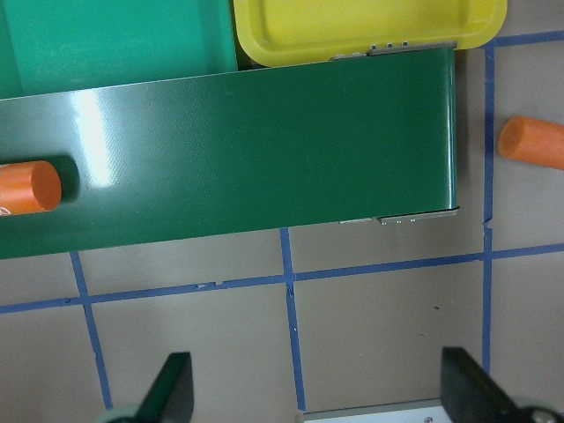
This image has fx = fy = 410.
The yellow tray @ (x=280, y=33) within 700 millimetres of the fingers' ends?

Yes

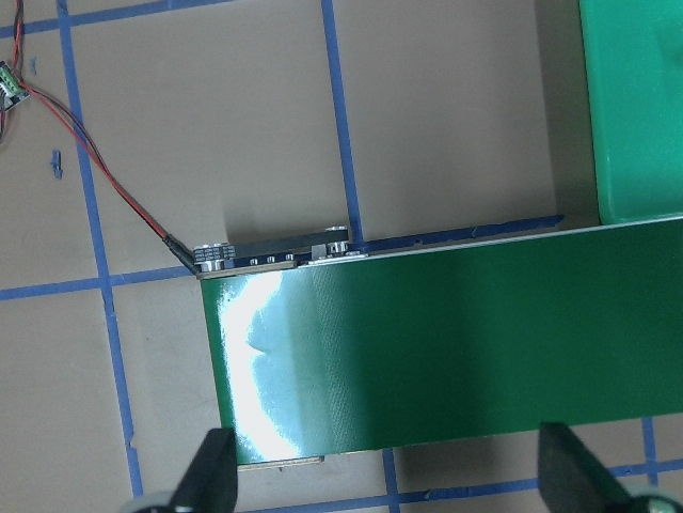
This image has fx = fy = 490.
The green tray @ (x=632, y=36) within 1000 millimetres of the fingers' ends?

Yes

